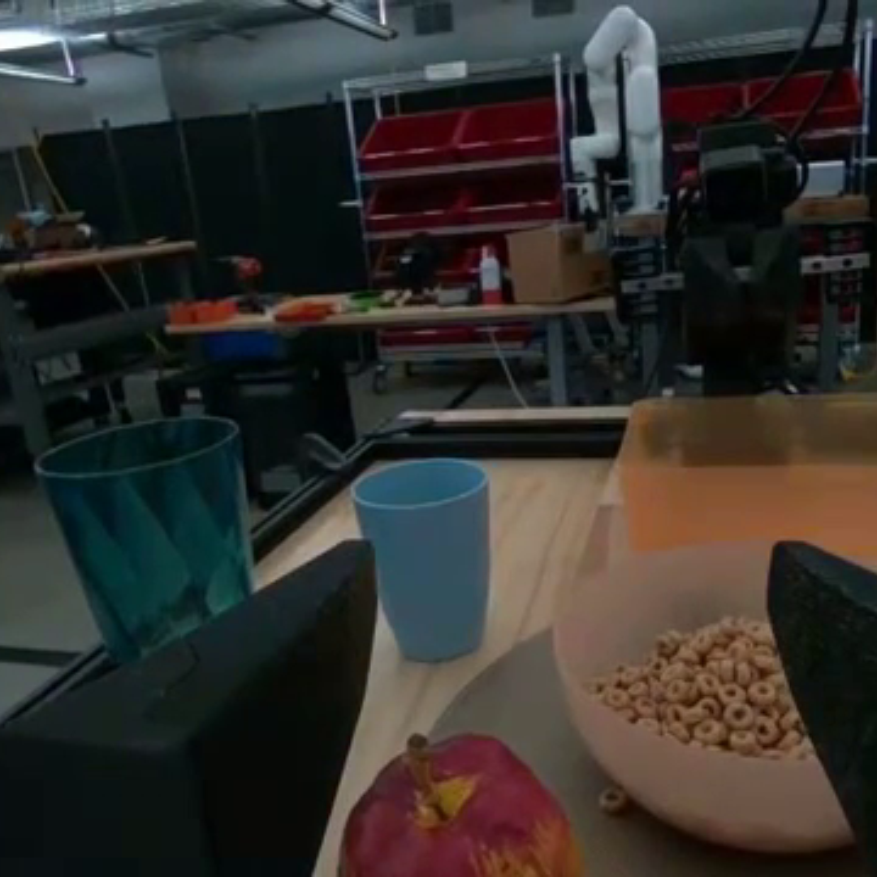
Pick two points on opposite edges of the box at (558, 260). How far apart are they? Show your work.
Physical span ≈ 27.6 cm
Edges: (551, 225), (566, 301)
Span in the image = √((566 − 551)² + (301 − 225)²) = 77 px
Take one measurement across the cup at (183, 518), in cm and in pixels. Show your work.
Physical span ≈ 8.0 cm
Edges: (74, 561), (245, 495)
Span in the image = √((245 − 74)² + (561 − 495)²) = 183 px
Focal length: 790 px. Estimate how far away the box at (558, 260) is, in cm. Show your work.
Distance = focal length × physical span ÷ span in the image = 790 × 27.6 ÷ 77 = 283.2 cm
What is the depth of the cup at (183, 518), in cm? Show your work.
Distance = focal length × physical span ÷ span in the image = 790 × 8.0 ÷ 183 = 34.5 cm
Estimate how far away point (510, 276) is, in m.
3.004
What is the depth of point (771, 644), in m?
0.345
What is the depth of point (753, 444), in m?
0.679
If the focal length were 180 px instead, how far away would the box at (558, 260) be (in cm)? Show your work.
Distance = focal length × physical span ÷ span in the image = 180 × 27.6 ÷ 77 = 64.5 cm
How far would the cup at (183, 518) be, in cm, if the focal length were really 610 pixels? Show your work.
Distance = focal length × physical span ÷ span in the image = 610 × 8.0 ÷ 183 = 26.7 cm
